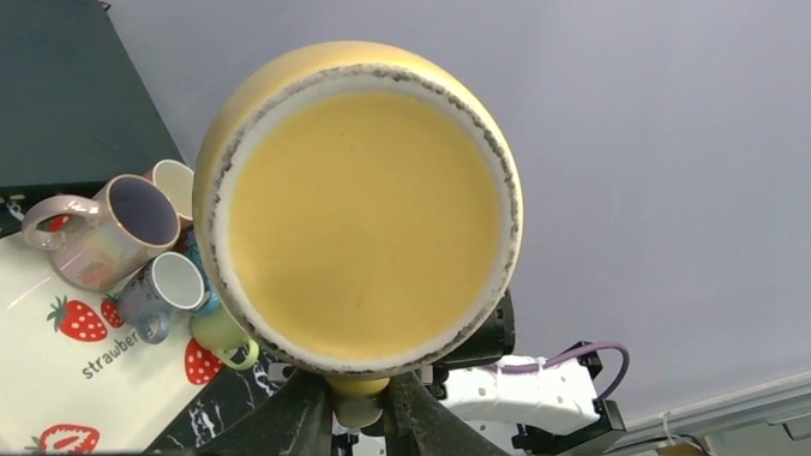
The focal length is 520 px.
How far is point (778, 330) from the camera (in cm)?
69.1
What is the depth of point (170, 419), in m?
0.597
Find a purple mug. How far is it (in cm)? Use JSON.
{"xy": [118, 231], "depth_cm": 50.5}
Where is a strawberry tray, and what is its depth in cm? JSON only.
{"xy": [12, 342], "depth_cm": 48.8}
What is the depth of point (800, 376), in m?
0.699
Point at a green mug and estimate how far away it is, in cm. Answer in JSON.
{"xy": [216, 333], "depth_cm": 65.2}
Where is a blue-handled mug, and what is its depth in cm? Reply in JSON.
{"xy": [160, 294], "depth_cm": 54.3}
